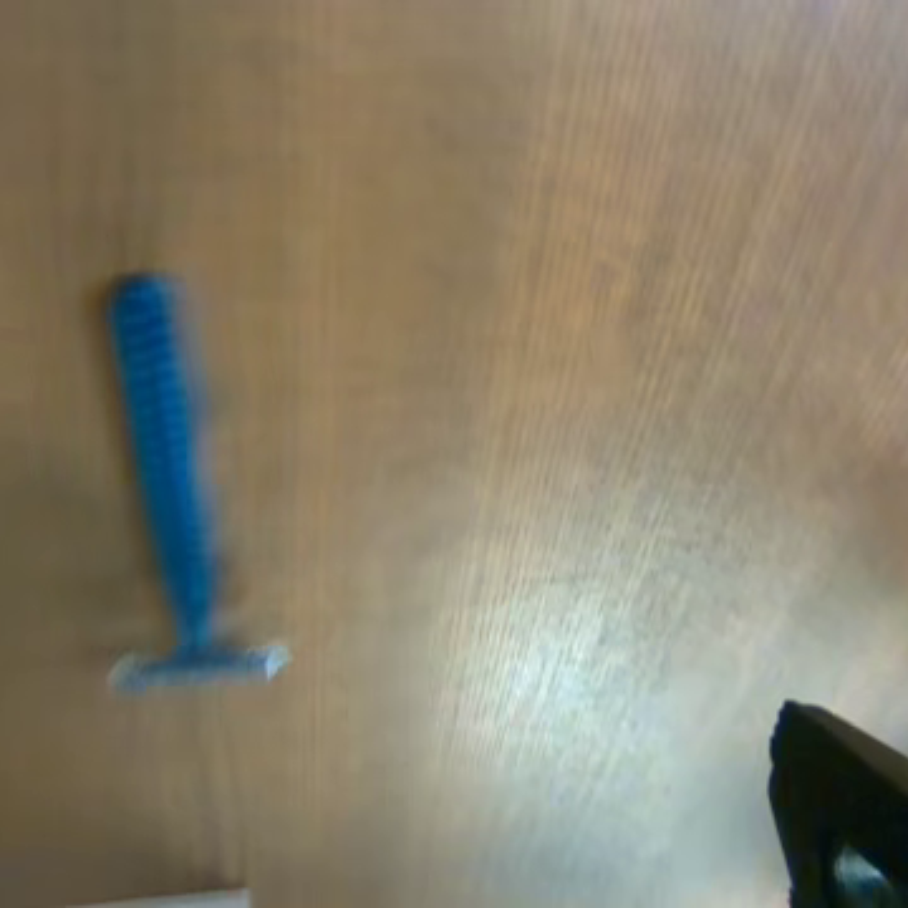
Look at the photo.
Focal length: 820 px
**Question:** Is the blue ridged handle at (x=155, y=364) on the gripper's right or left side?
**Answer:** Going by the photo, left.

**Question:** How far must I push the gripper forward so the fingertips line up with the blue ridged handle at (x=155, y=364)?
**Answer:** About 3.9 inches, forward only.

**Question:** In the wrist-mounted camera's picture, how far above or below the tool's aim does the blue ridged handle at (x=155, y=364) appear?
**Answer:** A correction of 0.6 inches up.

